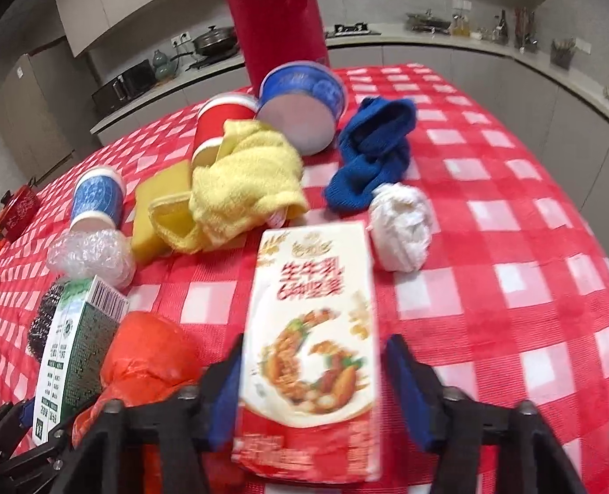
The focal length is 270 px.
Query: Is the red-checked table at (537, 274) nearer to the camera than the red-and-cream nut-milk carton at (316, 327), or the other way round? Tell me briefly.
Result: That's the red-and-cream nut-milk carton.
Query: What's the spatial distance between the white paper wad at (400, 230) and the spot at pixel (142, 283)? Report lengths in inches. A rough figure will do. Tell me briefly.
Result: About 7 in apart.
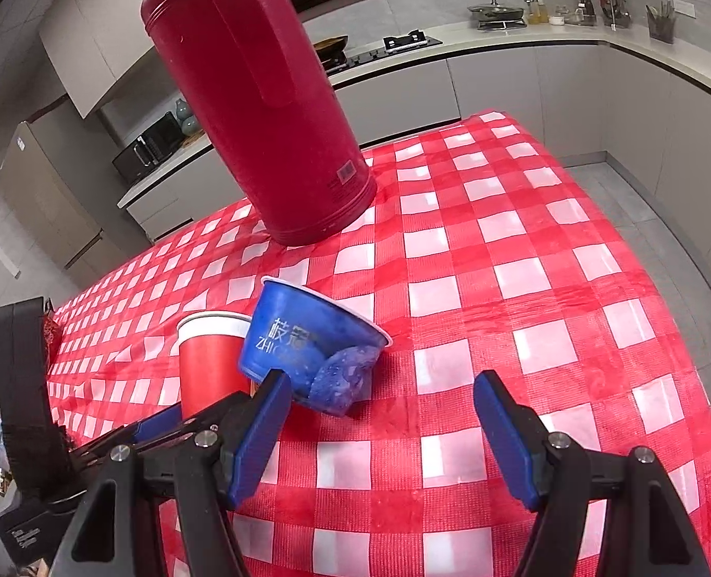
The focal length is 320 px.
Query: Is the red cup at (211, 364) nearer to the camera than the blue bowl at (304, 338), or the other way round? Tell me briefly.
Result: That's the blue bowl.
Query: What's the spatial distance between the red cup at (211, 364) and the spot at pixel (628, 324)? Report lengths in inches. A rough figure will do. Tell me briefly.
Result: About 10 in apart.
